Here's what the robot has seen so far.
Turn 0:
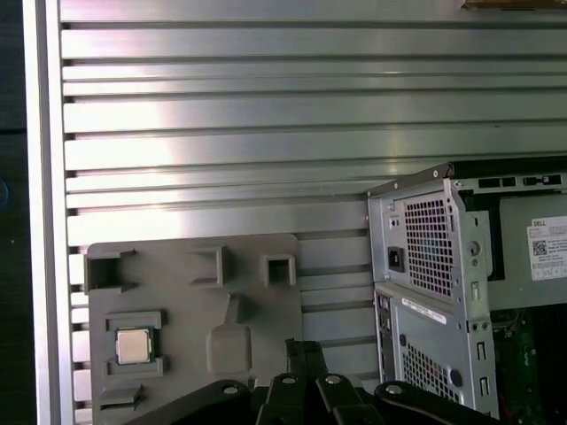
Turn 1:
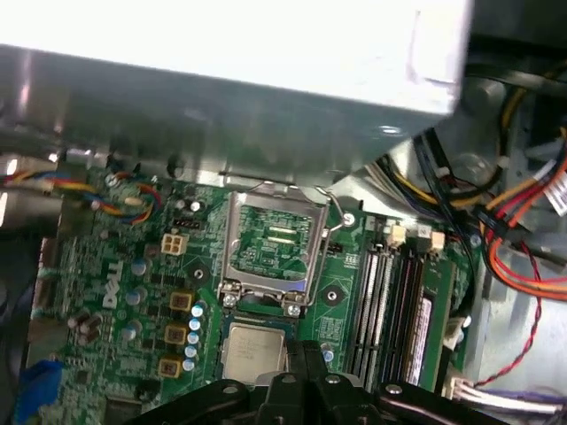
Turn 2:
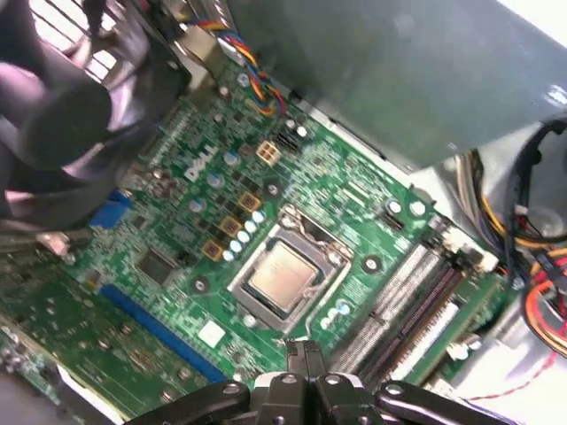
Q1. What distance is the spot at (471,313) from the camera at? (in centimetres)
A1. About 17.4 centimeters

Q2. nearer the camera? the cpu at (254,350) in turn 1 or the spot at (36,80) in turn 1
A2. The spot at (36,80) in turn 1

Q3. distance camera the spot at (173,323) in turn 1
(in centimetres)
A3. About 19.1 centimeters

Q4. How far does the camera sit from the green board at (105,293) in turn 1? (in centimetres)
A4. About 19.5 centimeters

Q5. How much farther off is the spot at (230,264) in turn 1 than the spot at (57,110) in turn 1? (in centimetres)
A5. About 8.6 centimeters

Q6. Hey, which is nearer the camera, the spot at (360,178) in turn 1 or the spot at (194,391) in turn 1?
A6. The spot at (194,391) in turn 1

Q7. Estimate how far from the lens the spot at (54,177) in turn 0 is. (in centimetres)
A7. About 36.3 centimeters

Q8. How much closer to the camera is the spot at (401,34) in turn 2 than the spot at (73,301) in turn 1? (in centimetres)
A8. 9.2 centimeters

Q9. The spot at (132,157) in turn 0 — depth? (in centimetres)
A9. About 37.2 centimeters

